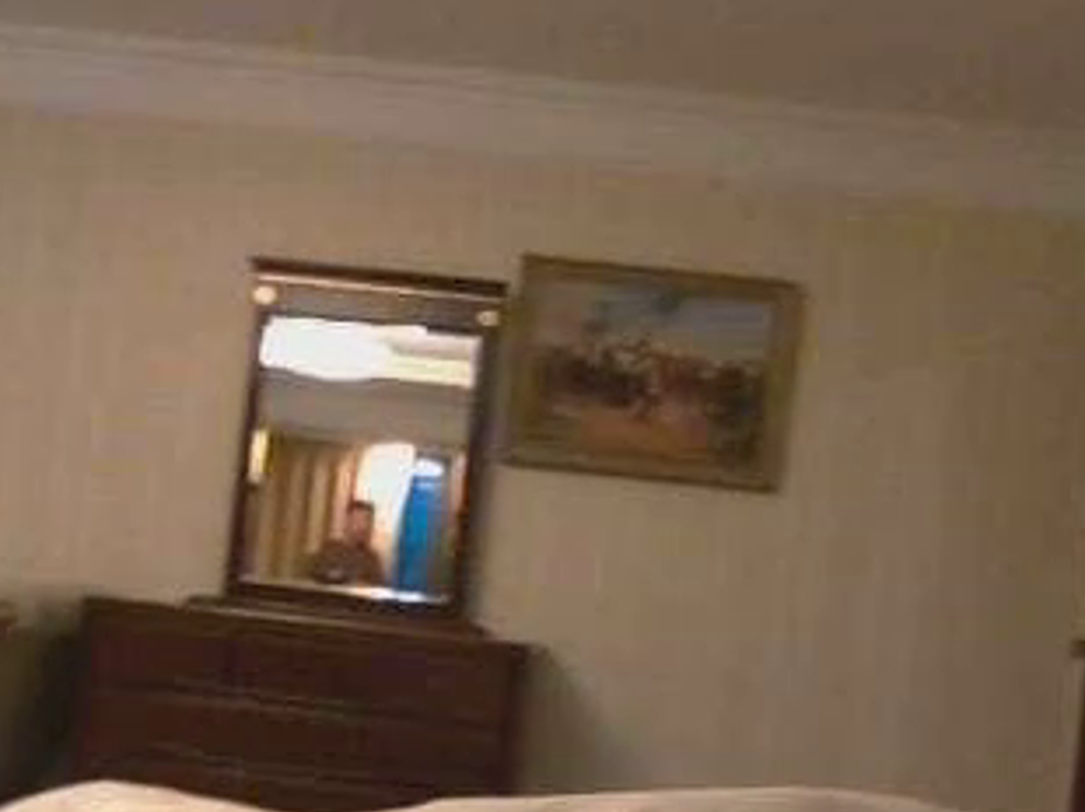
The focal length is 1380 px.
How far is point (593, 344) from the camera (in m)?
3.868
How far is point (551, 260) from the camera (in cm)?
387.0
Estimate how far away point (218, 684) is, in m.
3.420
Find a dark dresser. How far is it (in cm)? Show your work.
Position in the image: (281, 708)
Edge pixels: (80, 691), (516, 732)
Size in the image = √((516 - 80)² + (732 - 691)²) = 438 px
Actual size ≈ 108.9 cm
Depth = focal length · actual size / size in the image = 1380 · 108.9 / 438 = 343.1 cm
